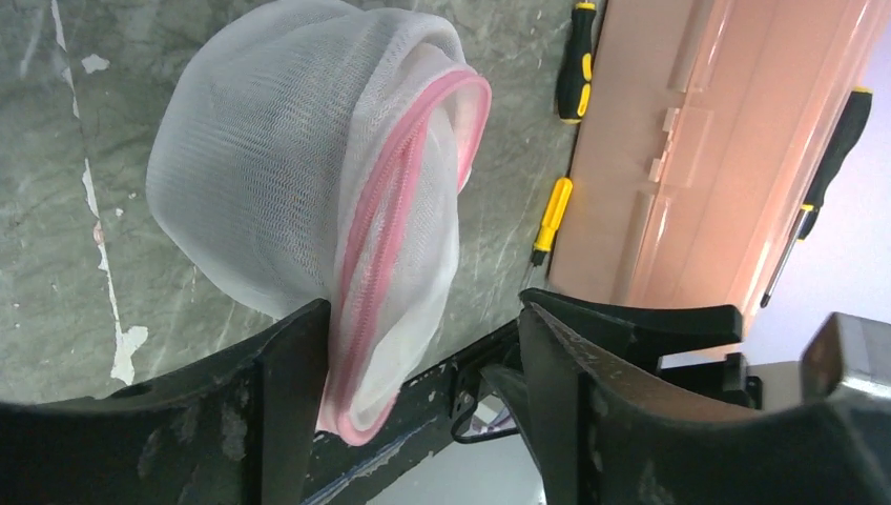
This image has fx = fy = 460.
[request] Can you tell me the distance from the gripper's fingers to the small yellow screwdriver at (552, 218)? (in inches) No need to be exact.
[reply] 15 inches
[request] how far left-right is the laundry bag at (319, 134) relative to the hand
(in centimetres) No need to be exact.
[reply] Left 3 centimetres
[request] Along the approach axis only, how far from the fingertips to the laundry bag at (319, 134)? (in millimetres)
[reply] 28 millimetres
